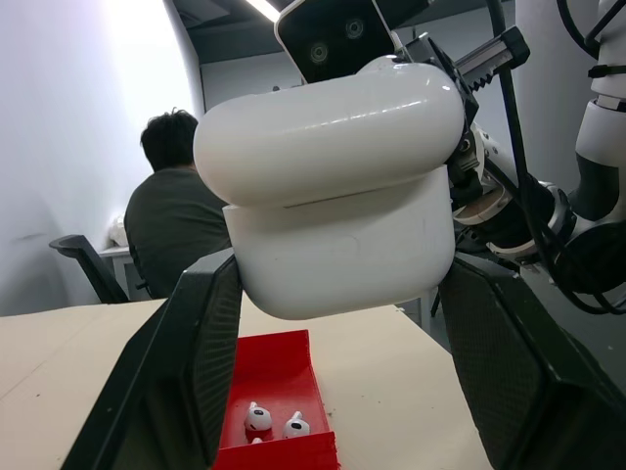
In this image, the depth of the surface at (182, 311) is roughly 6.9 centimetres.
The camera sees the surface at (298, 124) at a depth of 7.1 centimetres.
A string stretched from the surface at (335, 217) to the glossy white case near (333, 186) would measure 1.0 centimetres.
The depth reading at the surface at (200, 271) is 8.3 centimetres.
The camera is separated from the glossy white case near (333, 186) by 7.6 centimetres.
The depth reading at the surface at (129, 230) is 113.5 centimetres.
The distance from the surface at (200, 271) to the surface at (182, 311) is 1.5 centimetres.
